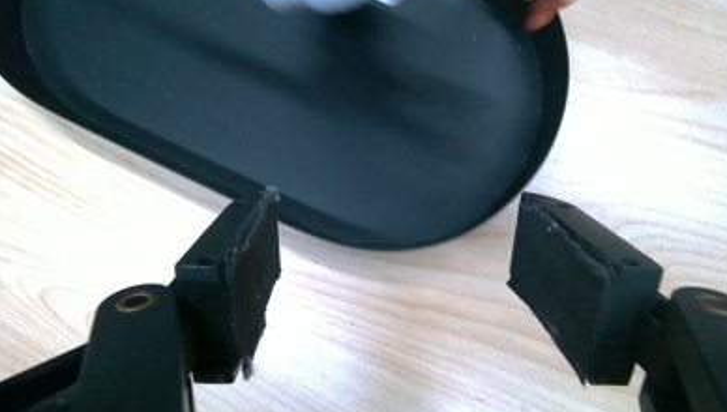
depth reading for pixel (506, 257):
193 mm
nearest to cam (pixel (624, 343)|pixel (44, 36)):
pixel (624, 343)
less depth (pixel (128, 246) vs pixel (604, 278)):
pixel (604, 278)
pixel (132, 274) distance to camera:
211 mm
